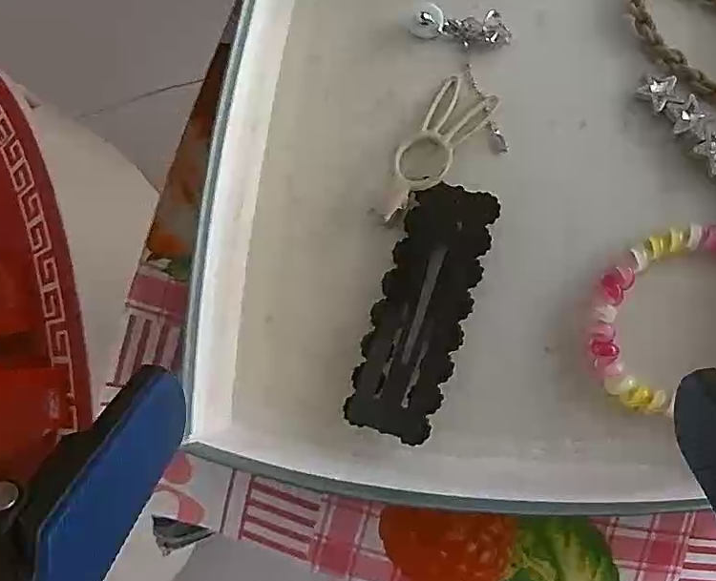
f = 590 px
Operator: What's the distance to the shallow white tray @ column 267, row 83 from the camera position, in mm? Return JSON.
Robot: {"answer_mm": 191}
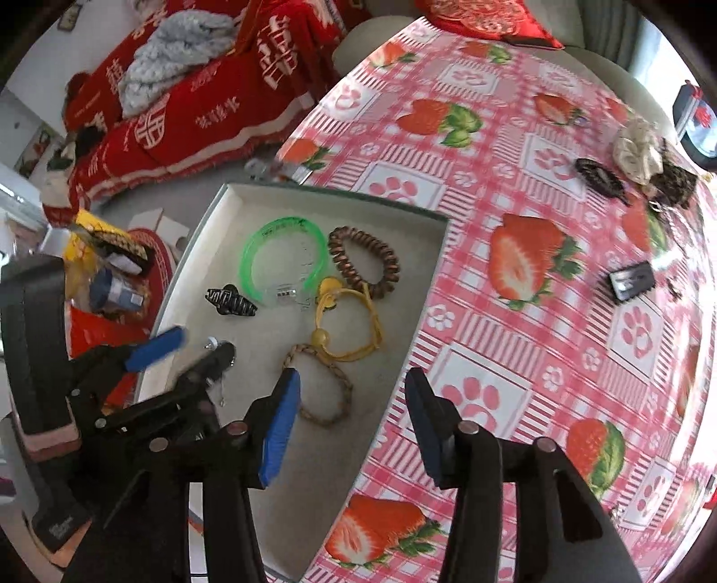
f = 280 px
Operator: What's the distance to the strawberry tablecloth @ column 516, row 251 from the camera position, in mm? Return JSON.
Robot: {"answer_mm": 181}
